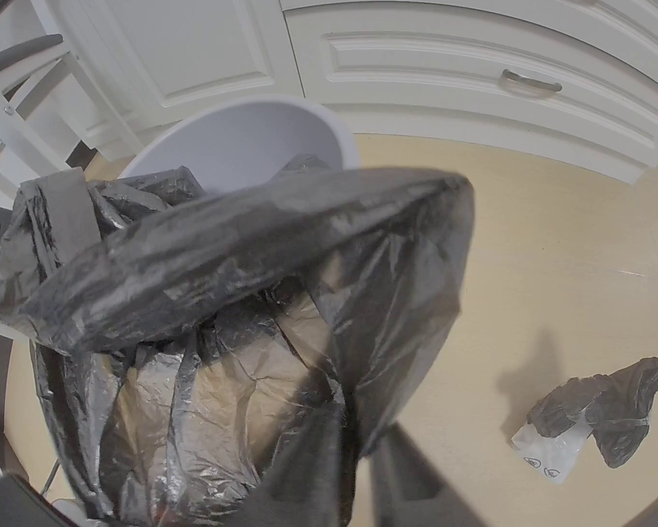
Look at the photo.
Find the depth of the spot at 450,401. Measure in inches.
It's about 10.6 in away.
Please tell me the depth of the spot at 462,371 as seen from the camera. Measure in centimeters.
I'd say 28.2 cm.
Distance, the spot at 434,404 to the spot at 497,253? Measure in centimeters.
~24.7 cm
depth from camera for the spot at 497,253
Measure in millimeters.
It's 341 mm away.
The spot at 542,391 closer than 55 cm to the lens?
yep
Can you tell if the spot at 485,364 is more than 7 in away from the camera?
yep
